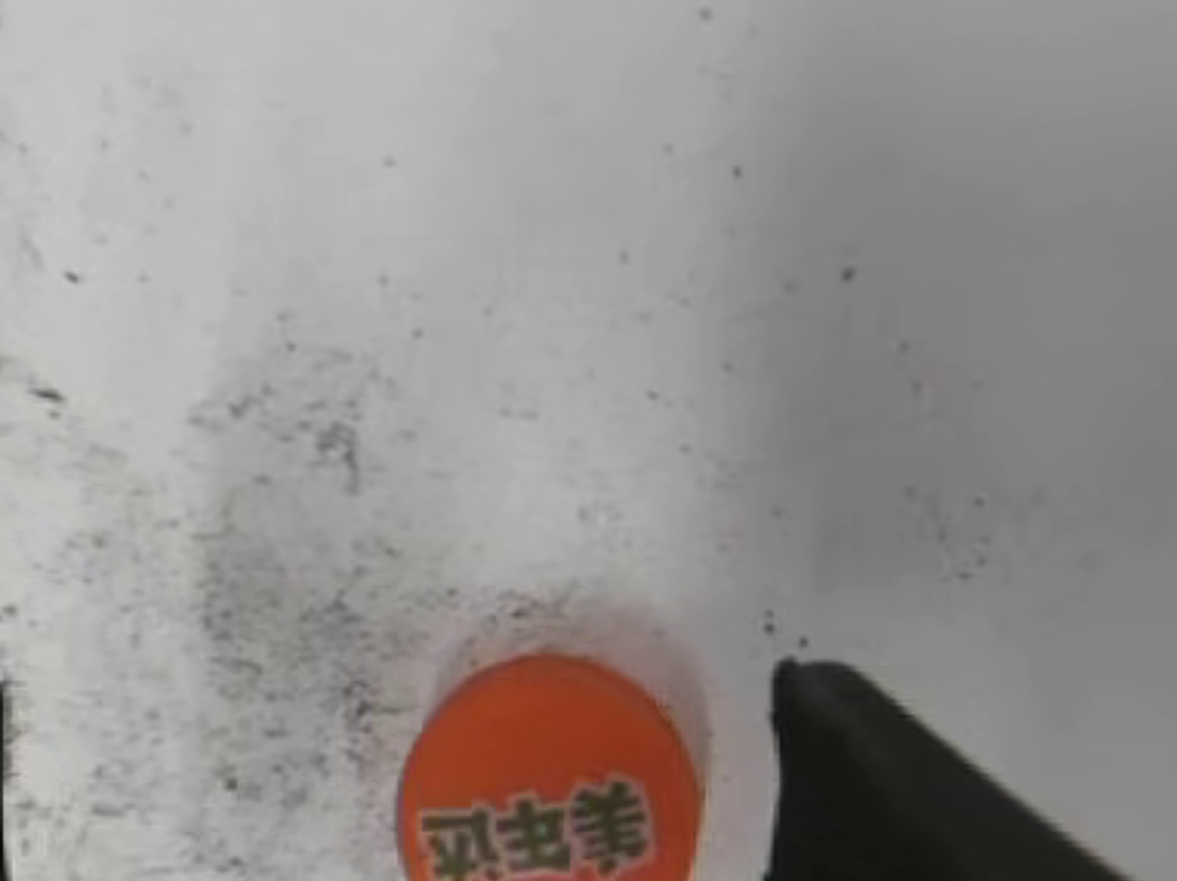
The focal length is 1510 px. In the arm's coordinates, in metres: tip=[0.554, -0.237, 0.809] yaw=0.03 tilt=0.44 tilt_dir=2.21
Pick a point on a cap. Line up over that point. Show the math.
Cap: at (549, 817)
Going straight down, the gripper lands at: (444, 736)
Gap right in the image: about 0.011 m
Gap up in the image: about -0.006 m
Image right, in the arm's axes = (cos(yaw), sin(yaw)) = (cos(0.03), sin(0.03)) = (1.000, 0.030)
Image up, in the arm's axes = (-sin(yaw), cos(yaw)) = (-0.030, 1.000)
Move = gap right * image right + gap up * image up = 0.011 * (1.000, 0.030) + (-0.006) * (-0.030, 1.000) = (0.011, -0.006) m
Target = tip + move = (0.554, -0.237) + (0.011, -0.006) = (0.565, -0.243) m
Length of the move = sqrt(0.011^2 + (-0.006)^2) = 0.013 m
Lined up before the move (within 0.02 m)? 0.013 < 0.02, so yes
